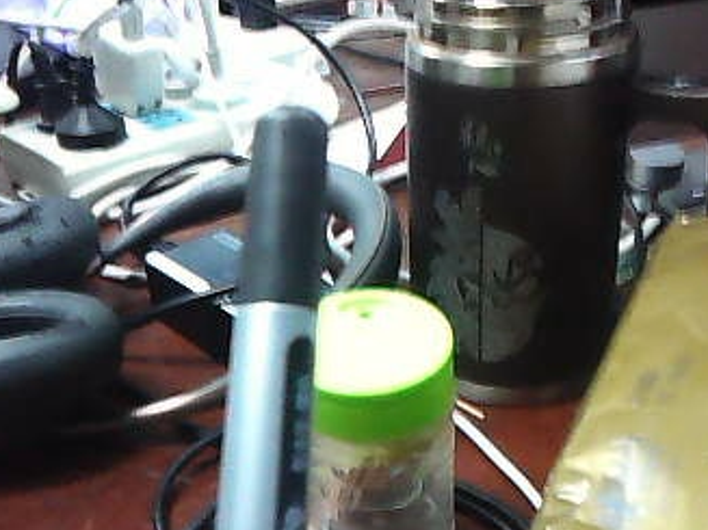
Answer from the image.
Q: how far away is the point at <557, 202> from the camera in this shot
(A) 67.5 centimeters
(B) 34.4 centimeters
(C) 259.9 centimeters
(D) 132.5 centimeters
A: (B)
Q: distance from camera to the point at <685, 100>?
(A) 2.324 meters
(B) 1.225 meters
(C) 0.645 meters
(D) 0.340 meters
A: (D)
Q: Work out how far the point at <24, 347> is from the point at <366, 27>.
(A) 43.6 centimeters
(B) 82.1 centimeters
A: (A)
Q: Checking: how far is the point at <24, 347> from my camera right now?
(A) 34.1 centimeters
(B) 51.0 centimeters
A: (A)
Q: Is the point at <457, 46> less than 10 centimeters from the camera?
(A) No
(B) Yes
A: (A)
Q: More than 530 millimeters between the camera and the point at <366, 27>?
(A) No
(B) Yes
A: (B)
